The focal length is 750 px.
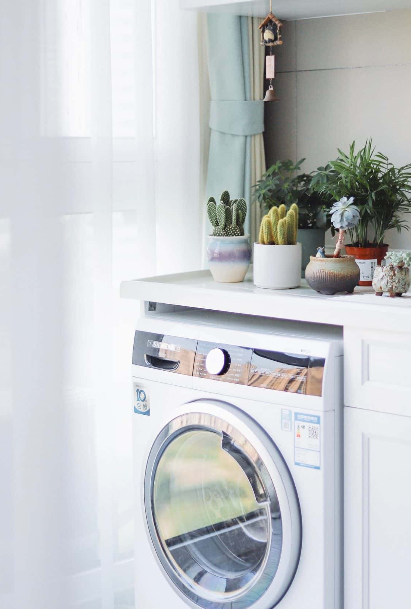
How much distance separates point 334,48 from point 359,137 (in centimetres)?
27

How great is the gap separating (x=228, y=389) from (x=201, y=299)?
0.23m

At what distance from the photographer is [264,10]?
6.88 ft

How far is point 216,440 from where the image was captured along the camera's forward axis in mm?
1737

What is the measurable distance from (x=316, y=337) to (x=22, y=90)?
1.05 m

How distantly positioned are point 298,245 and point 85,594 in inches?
43.5

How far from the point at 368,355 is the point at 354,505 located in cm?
32

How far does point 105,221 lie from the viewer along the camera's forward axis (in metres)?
1.99

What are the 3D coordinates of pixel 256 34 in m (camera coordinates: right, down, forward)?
(0.15, -0.79, 2.23)

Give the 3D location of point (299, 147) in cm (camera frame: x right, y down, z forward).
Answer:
(29, -48, 230)

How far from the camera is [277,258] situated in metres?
1.81

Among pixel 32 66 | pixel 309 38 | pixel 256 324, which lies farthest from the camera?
pixel 309 38

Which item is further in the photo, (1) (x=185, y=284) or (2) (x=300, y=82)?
(2) (x=300, y=82)

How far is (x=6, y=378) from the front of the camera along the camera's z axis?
77cm

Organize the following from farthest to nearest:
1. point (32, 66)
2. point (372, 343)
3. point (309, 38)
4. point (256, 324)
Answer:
point (309, 38) → point (256, 324) → point (372, 343) → point (32, 66)

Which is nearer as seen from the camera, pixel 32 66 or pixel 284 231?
pixel 32 66

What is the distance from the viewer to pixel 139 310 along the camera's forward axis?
7.07ft

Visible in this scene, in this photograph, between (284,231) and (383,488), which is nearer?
(383,488)

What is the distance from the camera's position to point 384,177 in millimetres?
1897

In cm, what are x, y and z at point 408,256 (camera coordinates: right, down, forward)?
(44, -10, 164)

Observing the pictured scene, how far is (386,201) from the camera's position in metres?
1.91

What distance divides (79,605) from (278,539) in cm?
71

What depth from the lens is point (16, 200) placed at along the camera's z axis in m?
0.69
